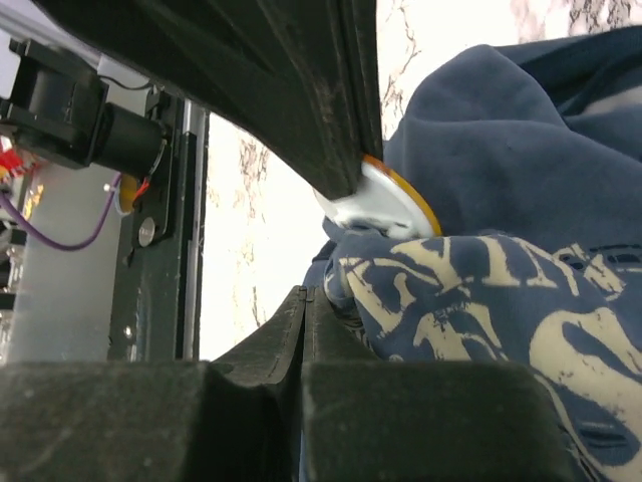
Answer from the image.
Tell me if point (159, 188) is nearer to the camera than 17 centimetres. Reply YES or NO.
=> NO.
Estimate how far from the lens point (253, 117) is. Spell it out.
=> Nine centimetres.
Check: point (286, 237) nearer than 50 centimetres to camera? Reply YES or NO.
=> YES.
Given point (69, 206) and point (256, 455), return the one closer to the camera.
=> Point (256, 455).
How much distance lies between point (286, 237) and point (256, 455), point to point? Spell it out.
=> Twenty-two centimetres.
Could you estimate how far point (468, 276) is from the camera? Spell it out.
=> Nine centimetres.
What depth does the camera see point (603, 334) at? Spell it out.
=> Eight centimetres.
